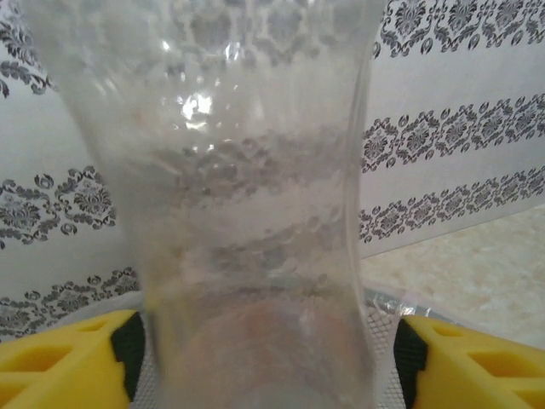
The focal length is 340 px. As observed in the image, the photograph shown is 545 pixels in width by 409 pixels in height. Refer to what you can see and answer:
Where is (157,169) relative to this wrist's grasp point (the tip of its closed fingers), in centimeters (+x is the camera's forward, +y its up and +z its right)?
(19.6, 6.7, -9.5)

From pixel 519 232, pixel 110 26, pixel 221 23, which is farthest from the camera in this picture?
pixel 519 232

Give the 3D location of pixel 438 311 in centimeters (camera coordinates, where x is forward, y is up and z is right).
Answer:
(45.1, -14.1, 23.3)

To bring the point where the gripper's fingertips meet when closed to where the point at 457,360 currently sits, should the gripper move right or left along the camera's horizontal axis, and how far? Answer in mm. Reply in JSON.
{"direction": "right", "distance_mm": 37}

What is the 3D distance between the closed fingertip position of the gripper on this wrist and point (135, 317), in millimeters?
36

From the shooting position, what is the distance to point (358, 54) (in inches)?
11.84

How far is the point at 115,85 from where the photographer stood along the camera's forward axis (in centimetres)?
24.8

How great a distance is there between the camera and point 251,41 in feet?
0.860

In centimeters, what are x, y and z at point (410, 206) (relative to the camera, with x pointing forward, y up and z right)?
(47.9, 0.1, 20.5)

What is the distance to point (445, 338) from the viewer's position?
0.245 feet

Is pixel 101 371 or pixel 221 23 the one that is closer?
pixel 101 371

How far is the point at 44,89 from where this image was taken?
9.19 inches

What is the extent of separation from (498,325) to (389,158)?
0.882 feet

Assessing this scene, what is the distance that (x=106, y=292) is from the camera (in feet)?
1.239

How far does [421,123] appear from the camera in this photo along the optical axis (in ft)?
1.260

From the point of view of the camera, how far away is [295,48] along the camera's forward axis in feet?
0.913

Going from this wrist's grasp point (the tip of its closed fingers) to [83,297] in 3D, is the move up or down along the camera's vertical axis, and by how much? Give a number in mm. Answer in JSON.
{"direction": "down", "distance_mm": 66}

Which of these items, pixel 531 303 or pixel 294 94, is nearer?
pixel 294 94

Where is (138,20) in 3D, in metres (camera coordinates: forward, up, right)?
(0.228, 0.128, -0.088)

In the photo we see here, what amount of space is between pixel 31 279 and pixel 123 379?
319 mm

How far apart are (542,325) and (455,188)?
21.0 cm

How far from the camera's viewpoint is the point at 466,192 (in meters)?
0.506

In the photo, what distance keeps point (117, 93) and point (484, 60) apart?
36.9 centimetres

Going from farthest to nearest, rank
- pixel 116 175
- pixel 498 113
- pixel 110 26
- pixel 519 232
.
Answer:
pixel 519 232 → pixel 498 113 → pixel 116 175 → pixel 110 26

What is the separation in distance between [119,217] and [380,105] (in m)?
0.285

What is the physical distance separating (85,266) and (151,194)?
0.116 m

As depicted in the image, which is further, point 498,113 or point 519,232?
point 519,232
